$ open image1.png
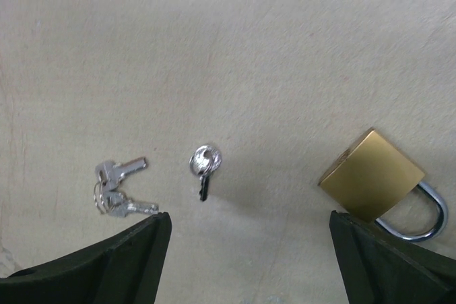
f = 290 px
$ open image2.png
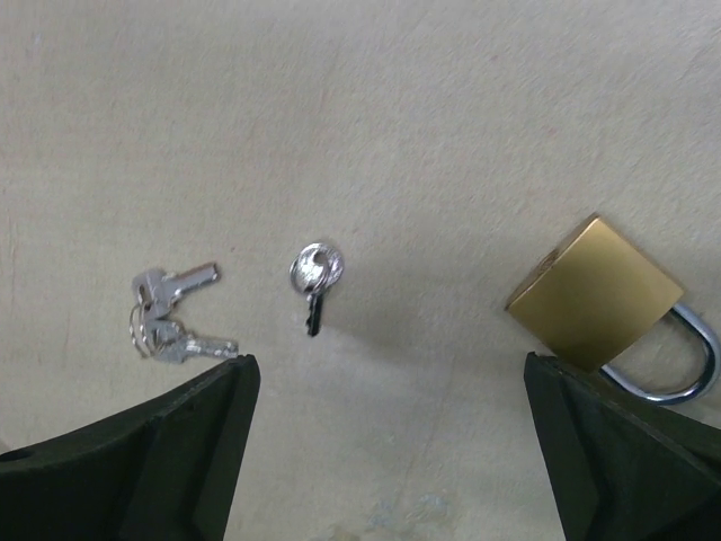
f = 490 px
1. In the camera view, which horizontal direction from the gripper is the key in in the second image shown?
Left.
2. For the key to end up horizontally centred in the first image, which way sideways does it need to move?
Right.
